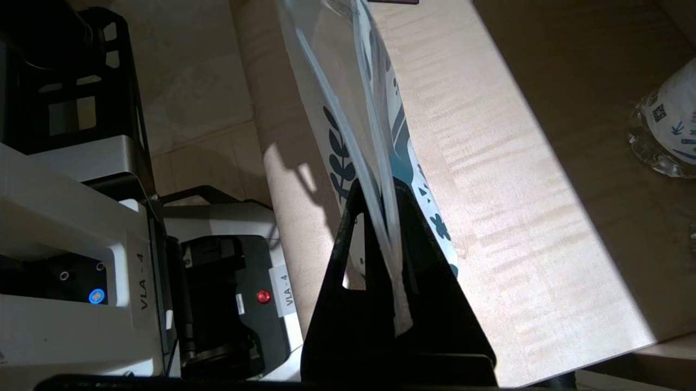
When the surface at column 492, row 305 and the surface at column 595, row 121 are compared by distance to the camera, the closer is the surface at column 492, row 305.
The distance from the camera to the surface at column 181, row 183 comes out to 110.4 cm.
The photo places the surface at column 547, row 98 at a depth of 27.3 cm.
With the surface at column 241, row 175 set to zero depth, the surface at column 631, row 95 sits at -81.8 cm.
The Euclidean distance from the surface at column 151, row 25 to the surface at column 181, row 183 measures 70.1 cm.
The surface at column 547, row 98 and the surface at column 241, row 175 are 95.4 cm apart.
